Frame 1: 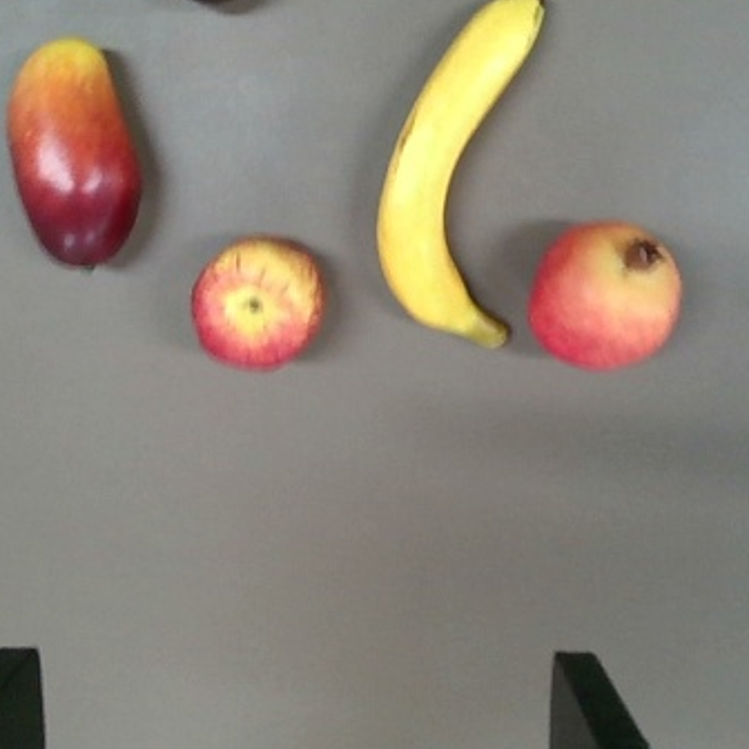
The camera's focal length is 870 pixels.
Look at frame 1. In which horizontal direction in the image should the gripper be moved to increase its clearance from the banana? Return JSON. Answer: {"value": "left"}
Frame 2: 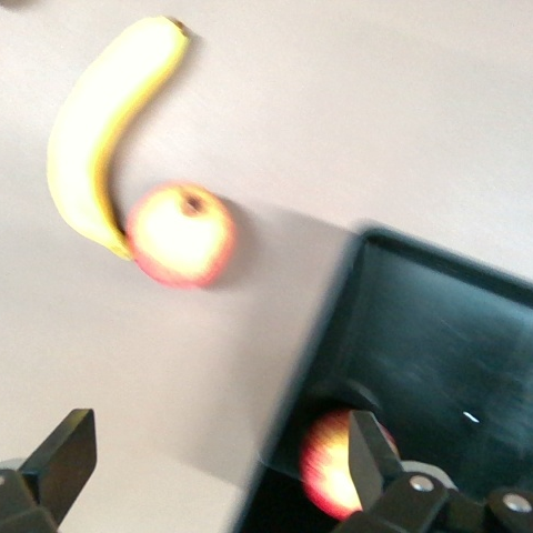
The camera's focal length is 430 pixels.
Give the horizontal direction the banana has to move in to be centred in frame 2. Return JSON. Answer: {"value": "right"}
